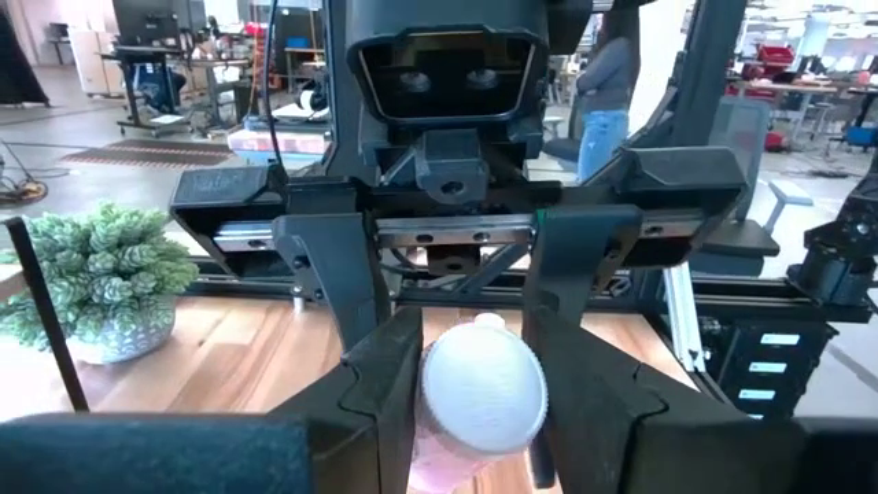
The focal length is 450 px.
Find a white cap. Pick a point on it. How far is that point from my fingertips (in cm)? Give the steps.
Where the fingertips would meet: at (483, 328), depth ≈ 11.0 cm
White cap: at (483, 379), depth ≈ 9.0 cm
Ahead = object depth − fingertip depth = 9.0 − 11.0 = -2.0 cm
Right of the fingertips ≈ -0.2 cm
Down from the fingertips ≈ 0.7 cm
Straight-line distance = √(ahead² + right² + down²) = √((-2.0)² + (-0.2)² + 0.7²) = 2.1 cm
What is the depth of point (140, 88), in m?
5.00
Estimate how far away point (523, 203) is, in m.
0.15
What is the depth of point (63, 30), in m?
4.79
